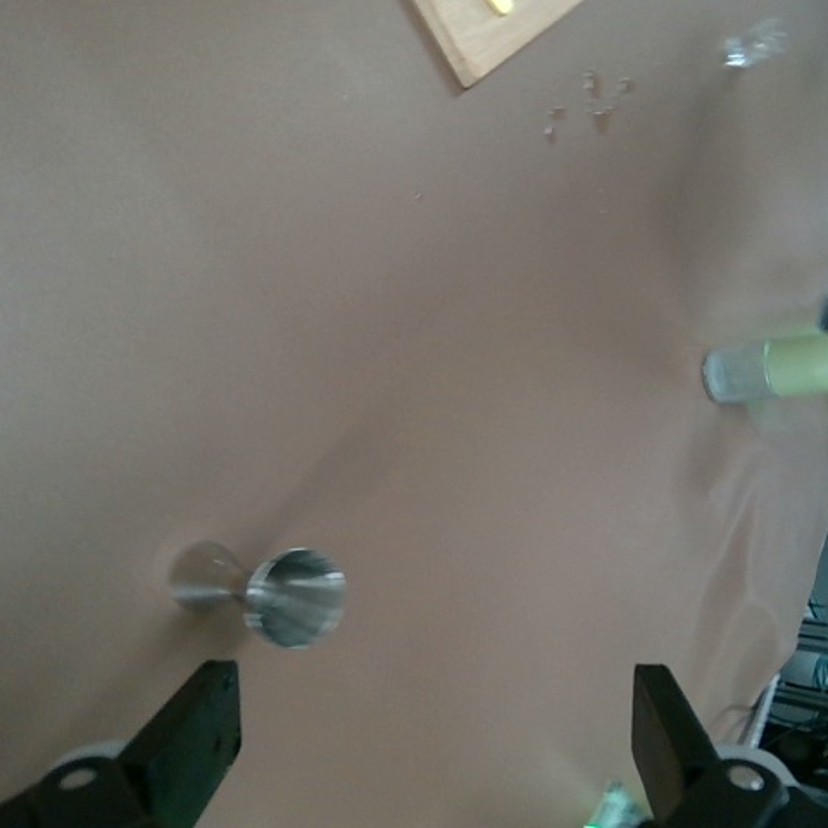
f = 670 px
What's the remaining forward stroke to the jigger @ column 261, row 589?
around 0.16 meters

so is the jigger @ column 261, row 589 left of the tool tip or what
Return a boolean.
true

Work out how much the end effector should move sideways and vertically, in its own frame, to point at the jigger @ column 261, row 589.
left: 0.10 meters and down: 0.03 meters

